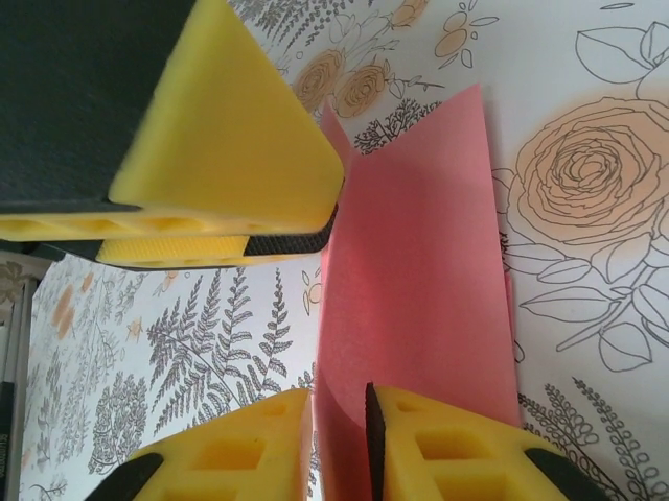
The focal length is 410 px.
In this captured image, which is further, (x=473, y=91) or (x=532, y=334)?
(x=473, y=91)

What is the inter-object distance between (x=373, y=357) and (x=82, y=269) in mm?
363

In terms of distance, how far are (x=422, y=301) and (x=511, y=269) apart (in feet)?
0.080

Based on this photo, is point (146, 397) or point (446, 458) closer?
point (446, 458)

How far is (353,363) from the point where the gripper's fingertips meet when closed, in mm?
24

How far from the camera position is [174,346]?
0.202m

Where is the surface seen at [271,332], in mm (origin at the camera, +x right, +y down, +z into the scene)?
(-25, 31, 154)

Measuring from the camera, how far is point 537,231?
3.90 inches

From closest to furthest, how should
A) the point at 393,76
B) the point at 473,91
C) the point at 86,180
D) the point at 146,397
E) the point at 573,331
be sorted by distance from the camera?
the point at 86,180, the point at 573,331, the point at 473,91, the point at 393,76, the point at 146,397

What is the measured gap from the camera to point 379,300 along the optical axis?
0.121 metres

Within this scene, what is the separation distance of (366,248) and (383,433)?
0.224 feet

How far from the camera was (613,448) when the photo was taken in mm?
74

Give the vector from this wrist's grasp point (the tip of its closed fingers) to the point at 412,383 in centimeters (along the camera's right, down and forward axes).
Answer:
(1.8, -0.1, 1.2)

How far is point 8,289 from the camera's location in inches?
21.99

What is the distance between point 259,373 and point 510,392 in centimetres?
9.1

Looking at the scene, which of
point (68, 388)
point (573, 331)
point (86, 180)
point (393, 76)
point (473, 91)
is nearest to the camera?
point (86, 180)

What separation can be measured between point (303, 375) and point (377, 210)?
6.0 centimetres

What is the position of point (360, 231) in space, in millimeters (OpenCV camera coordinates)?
(8, -6, 138)

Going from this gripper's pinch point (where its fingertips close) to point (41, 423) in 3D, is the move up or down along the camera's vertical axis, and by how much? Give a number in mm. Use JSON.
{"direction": "down", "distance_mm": 91}

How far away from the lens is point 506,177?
11.0 cm

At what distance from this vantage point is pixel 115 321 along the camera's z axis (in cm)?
27.0

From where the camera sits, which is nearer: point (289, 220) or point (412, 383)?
point (289, 220)

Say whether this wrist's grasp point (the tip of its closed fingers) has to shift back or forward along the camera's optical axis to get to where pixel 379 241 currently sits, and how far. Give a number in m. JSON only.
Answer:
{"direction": "forward", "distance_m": 0.036}

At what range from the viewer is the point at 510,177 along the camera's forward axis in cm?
11.0

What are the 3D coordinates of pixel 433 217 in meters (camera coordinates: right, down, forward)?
(0.028, -0.009, 0.119)

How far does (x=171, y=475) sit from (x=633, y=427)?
0.079 m

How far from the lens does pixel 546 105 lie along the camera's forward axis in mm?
111
